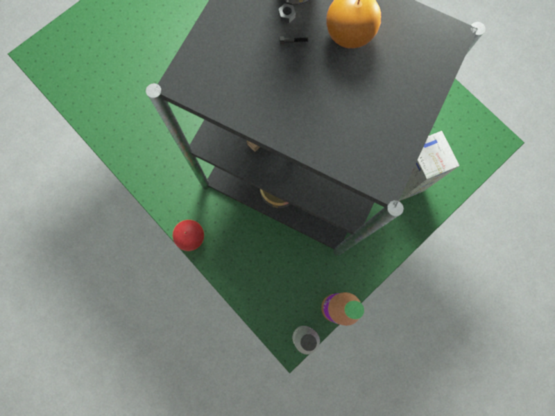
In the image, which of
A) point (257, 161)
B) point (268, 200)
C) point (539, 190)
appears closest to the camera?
point (257, 161)

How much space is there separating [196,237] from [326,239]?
0.28 meters

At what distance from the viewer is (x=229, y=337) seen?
1769 millimetres

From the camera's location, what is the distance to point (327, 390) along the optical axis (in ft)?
5.69

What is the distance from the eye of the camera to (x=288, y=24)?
1.907 feet

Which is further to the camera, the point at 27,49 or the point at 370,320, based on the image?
the point at 370,320

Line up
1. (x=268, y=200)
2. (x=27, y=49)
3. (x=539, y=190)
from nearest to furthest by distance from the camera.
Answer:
(x=268, y=200) < (x=27, y=49) < (x=539, y=190)

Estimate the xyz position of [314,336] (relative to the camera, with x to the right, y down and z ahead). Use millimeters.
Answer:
(70, 244, 851)

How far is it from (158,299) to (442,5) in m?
1.83

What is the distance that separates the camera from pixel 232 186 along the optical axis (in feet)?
3.28

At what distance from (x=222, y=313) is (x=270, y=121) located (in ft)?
4.46

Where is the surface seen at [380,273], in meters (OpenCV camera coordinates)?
(0.226, 0.144, 0.982)

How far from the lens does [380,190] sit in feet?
1.76

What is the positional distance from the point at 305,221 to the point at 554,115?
1597 mm

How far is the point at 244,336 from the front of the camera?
177.1 cm

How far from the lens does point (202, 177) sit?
0.92 metres

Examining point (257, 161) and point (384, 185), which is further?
point (257, 161)

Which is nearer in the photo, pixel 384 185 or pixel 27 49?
pixel 384 185

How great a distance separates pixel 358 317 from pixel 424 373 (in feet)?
3.94

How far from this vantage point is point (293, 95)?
56.1 cm

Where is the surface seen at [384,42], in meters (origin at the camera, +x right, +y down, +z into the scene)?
(0.138, -0.213, 0.578)

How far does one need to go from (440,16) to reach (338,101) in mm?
183

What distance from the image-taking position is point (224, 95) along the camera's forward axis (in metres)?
0.56
